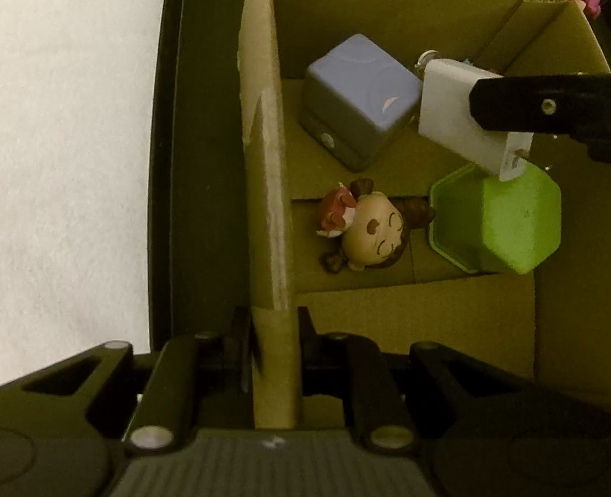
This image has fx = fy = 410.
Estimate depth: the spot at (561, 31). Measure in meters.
0.150 m.

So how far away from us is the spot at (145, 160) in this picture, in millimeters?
That's 174 mm.

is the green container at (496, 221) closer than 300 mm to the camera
Yes

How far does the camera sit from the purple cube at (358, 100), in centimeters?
It's 14.5 cm away.

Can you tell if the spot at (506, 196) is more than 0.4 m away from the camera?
No

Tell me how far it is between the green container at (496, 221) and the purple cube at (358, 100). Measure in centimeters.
I'd say 7.7 cm.

